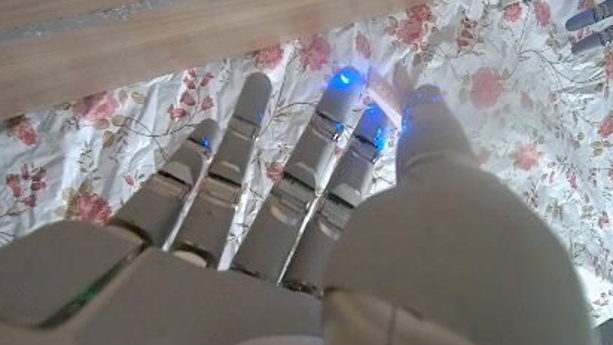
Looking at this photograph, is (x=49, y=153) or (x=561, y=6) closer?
(x=49, y=153)

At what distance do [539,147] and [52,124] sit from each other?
0.893m

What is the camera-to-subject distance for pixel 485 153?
0.682 m

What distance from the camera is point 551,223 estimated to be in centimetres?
74.7

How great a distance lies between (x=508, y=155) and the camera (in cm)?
70.0

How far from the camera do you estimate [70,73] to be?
355mm

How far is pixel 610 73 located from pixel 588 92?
54mm

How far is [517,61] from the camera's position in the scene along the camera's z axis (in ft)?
2.329

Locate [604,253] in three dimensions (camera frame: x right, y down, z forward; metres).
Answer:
(0.713, 0.182, 0.810)

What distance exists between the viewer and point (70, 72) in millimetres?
351

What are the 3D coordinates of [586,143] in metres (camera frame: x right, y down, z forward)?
(0.636, -0.058, 0.781)

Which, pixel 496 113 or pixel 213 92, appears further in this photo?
pixel 496 113

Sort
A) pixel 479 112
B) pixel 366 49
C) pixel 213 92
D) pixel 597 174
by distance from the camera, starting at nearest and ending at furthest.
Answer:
pixel 213 92 → pixel 366 49 → pixel 479 112 → pixel 597 174

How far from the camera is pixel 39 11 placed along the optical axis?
8.84 inches

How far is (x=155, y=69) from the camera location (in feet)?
1.477

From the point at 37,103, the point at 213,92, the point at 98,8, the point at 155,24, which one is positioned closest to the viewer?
the point at 98,8

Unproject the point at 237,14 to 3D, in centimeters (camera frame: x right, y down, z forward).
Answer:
(-7.5, -15.6, 36.1)

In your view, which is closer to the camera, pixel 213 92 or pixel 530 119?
pixel 213 92

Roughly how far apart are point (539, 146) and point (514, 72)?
6.20 inches

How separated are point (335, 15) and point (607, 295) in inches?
35.52

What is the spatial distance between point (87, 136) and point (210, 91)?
18.7 centimetres

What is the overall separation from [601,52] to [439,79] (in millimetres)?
404

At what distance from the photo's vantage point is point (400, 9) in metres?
0.616
